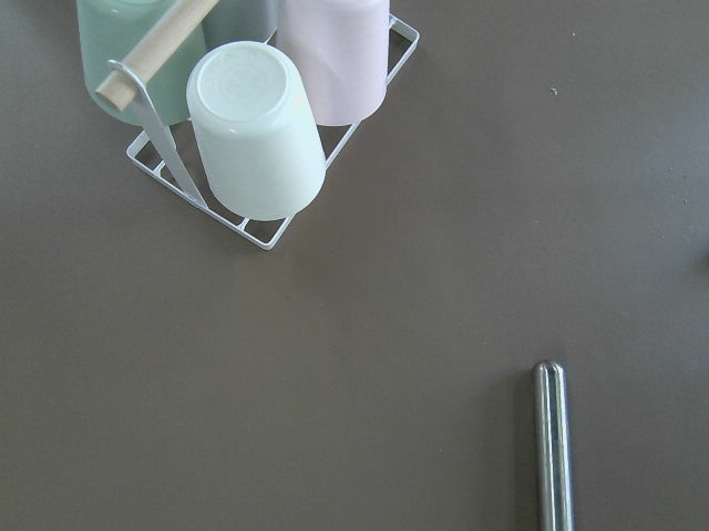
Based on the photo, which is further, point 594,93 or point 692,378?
point 594,93

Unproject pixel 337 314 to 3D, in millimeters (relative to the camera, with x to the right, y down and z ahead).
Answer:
(-14, 36, 396)

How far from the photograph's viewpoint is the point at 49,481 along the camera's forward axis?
352mm

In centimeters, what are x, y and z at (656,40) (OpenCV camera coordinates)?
(28.0, -21.3, 47.7)

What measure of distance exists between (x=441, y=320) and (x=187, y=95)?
0.246m

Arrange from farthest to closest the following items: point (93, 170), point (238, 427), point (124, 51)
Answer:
point (93, 170)
point (238, 427)
point (124, 51)

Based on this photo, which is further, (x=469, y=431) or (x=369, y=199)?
(x=369, y=199)

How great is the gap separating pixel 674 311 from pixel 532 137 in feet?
0.608

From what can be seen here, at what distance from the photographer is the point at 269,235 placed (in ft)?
1.323

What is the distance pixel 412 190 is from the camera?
42.3 cm

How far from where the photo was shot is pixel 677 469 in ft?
1.295

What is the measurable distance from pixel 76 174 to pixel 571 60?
0.431m

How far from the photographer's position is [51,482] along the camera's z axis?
1.156ft

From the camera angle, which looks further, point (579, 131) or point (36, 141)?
point (579, 131)

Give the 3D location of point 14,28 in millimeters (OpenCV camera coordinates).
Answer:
(-280, -198, 420)

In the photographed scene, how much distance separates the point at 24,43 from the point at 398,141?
31.6 cm

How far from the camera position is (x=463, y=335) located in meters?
0.401

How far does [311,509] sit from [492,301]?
0.206 metres

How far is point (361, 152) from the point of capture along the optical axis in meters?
0.426

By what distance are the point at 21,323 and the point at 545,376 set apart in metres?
0.386

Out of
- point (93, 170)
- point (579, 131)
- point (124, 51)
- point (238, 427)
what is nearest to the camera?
point (124, 51)

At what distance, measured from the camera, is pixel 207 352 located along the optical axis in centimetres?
38.1

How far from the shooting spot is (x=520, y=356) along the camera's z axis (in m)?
0.402
